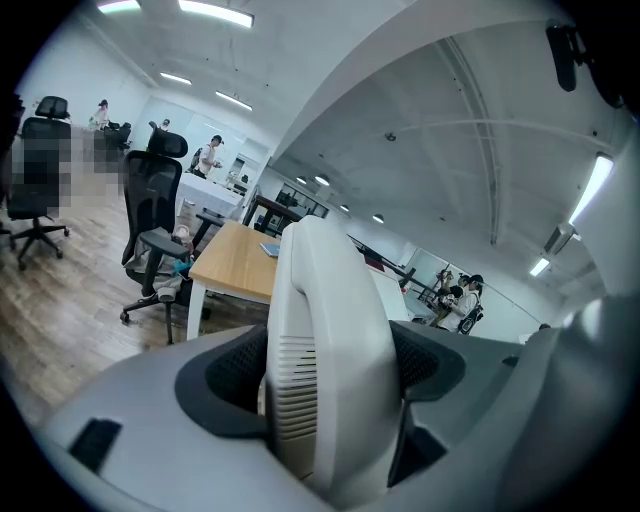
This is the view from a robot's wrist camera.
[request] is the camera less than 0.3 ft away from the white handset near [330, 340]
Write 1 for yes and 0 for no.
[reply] 1
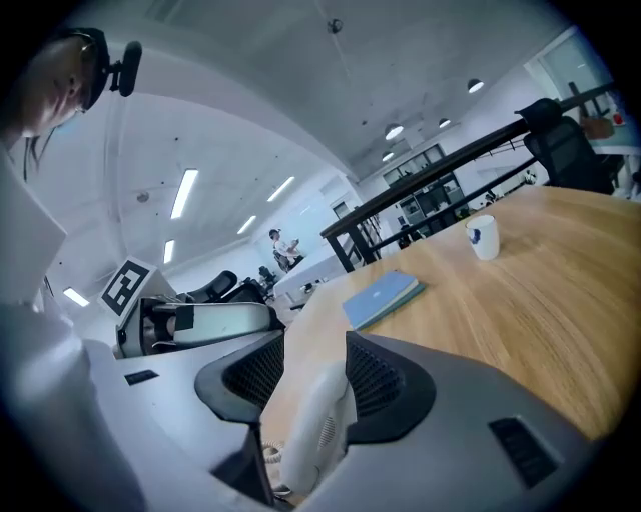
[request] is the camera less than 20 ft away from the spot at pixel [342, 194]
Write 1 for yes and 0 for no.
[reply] 1
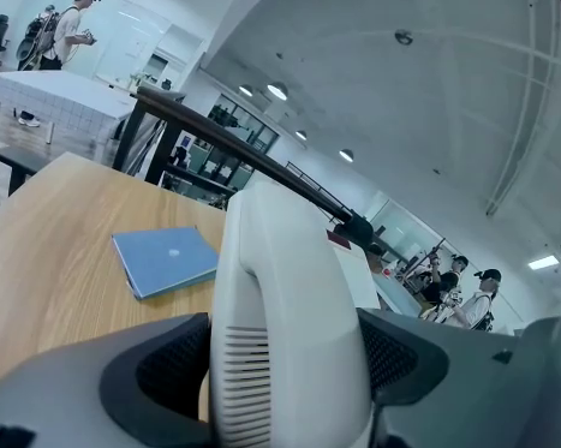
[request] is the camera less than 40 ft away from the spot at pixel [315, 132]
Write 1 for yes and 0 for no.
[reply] 1
